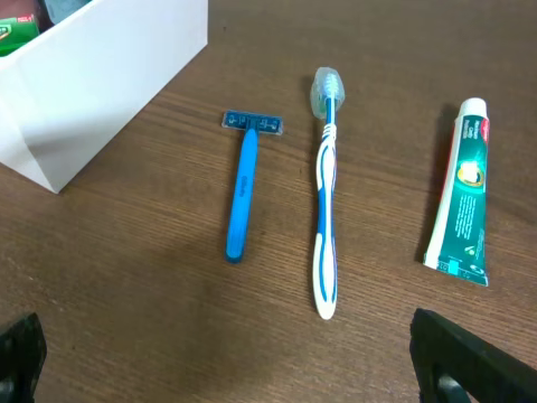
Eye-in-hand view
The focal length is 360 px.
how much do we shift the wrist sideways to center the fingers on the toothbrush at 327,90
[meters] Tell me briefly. Close to 0.078 metres to the right.
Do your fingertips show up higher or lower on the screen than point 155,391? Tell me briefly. In the image, the fingertips appear higher than point 155,391.
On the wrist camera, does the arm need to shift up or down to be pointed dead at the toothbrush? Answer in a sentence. Go up to aim at the toothbrush.
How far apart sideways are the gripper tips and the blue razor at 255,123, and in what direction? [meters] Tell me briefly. 0.026 metres to the right or so.
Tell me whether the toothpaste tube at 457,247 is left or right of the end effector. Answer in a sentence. It's right for the toothpaste tube at 457,247.
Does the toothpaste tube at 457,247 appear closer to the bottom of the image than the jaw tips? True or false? False.
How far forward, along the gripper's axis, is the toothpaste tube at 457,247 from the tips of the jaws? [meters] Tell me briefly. Around 0.108 metres forward.
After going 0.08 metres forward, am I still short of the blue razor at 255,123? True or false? True.
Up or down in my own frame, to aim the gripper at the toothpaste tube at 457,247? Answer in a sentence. Move down.
